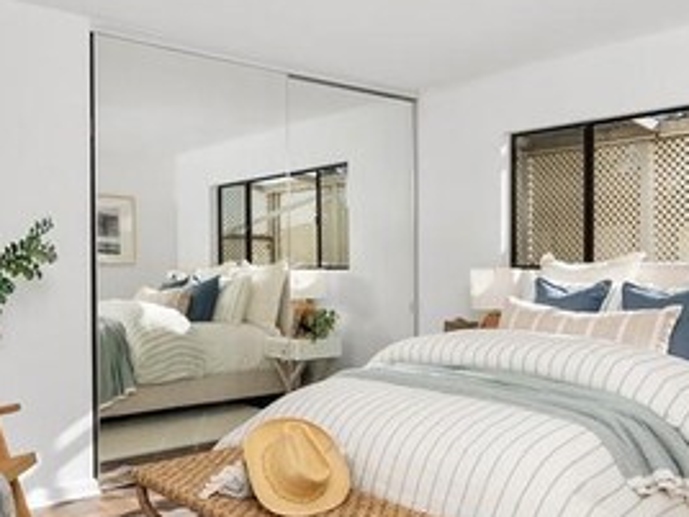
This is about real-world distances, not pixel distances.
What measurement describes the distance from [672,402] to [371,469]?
967 mm

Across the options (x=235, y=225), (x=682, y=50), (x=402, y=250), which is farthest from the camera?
(x=402, y=250)

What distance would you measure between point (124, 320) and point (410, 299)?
82.3 inches

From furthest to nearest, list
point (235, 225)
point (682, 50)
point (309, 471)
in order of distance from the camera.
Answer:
1. point (235, 225)
2. point (682, 50)
3. point (309, 471)

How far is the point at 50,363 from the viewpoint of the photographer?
3951 millimetres

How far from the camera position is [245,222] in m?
4.68

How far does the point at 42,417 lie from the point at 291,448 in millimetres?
2052

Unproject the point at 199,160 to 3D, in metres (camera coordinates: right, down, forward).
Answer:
(-0.81, -0.56, 4.55)

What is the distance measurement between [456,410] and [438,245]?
3.09m

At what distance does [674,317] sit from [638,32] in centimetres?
170

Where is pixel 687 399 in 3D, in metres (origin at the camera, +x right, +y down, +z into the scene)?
(1.09, 0.45, 2.33)

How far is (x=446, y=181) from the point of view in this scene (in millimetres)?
5344

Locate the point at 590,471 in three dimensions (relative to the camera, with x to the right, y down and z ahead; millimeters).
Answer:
(655, 566, 1975)

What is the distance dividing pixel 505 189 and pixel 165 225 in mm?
2119

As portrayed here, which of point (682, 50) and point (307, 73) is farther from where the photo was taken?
point (307, 73)

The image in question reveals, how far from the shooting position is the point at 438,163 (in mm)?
5406

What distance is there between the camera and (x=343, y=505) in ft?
7.40

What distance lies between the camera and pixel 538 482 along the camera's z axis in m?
1.96

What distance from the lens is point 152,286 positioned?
14.3 feet

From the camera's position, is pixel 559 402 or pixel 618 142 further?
pixel 618 142

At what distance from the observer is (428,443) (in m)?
2.26

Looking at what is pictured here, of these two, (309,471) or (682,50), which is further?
(682,50)

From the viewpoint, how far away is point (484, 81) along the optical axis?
5074mm
